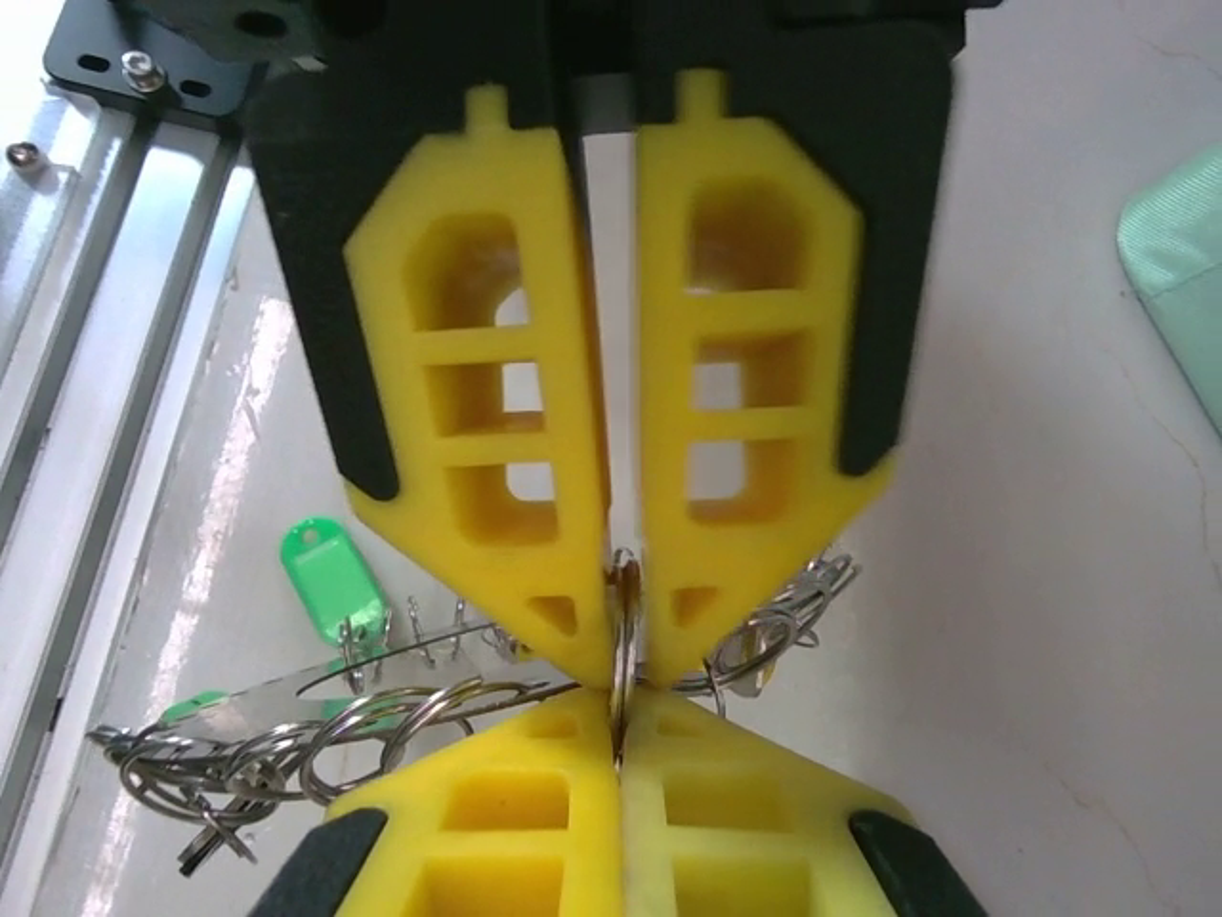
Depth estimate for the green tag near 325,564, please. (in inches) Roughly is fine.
~10 inches

